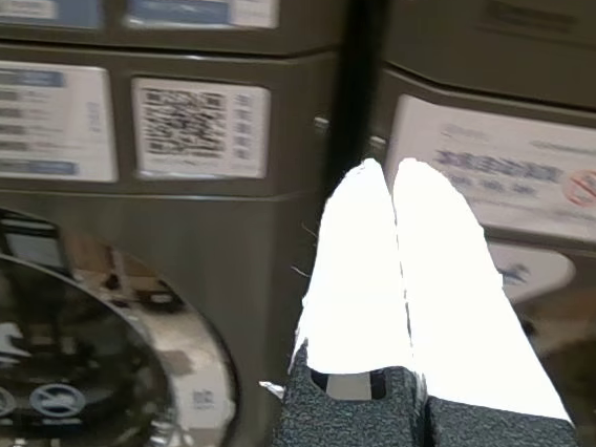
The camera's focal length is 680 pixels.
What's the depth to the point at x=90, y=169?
56.0 centimetres.
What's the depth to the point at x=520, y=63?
47.0 centimetres.
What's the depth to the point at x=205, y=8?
47.9 centimetres.
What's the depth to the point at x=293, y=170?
58.2 centimetres.
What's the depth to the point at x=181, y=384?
75.1 centimetres.
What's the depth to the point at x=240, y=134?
54.9 centimetres.
